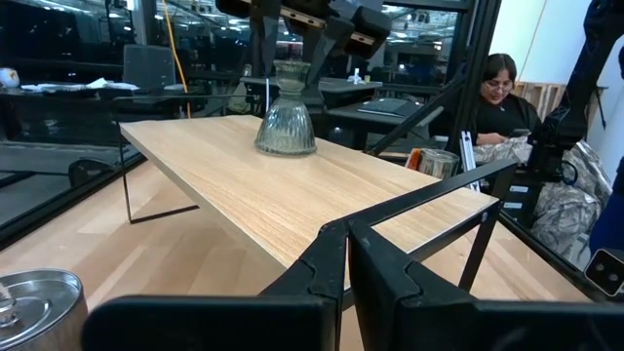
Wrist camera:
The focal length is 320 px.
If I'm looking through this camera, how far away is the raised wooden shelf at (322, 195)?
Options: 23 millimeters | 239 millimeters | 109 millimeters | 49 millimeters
239 millimeters
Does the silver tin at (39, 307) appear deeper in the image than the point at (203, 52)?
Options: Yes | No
No
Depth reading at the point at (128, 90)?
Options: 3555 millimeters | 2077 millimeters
2077 millimeters
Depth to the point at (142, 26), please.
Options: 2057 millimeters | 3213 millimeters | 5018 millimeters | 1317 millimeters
3213 millimeters
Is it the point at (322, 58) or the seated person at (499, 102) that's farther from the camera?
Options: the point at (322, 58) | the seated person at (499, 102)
the seated person at (499, 102)
